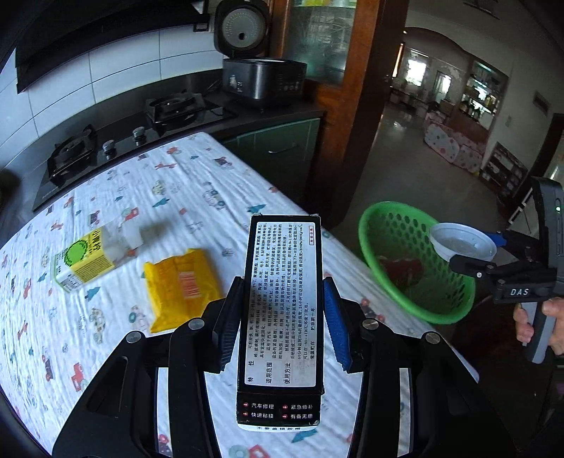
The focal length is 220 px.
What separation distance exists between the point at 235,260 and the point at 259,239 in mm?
150

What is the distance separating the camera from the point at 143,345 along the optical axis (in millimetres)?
60

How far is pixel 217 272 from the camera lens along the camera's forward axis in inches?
10.01

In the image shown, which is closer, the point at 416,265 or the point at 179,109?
the point at 416,265

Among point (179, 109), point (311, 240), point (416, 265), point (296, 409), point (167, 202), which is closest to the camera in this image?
point (296, 409)

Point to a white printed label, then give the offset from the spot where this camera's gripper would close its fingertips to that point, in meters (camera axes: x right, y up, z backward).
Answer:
[282,309], offset (-0.001, -0.008, 0.022)

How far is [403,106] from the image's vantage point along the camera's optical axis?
4208 mm

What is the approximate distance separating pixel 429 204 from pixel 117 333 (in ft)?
7.431

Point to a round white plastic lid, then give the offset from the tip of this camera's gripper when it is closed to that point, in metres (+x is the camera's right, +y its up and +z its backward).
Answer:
(461, 243), offset (0.217, 0.015, -0.069)

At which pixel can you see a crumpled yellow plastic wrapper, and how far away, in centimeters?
(179,285), 20.7 centimeters

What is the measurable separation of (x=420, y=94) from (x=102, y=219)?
228.50 inches

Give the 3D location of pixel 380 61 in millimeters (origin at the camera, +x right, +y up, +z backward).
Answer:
(384, 656, -609)

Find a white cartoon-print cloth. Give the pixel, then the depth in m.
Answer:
(116, 309), 0.195 m

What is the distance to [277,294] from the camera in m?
0.112

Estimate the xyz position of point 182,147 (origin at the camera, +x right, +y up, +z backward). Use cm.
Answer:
(-24.3, 19.1, -45.4)

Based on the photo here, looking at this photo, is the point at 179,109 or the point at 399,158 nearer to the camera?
the point at 179,109

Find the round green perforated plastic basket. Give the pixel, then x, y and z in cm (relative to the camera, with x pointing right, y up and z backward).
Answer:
[455, 306], at (30.5, -14.1, -27.8)

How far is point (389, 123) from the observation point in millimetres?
3268

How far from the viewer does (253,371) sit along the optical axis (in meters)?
0.090

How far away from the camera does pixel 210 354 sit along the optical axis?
0.067m

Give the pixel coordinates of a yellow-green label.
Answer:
(90, 258)

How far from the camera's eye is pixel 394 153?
2381 millimetres

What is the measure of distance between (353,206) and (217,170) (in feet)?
4.410
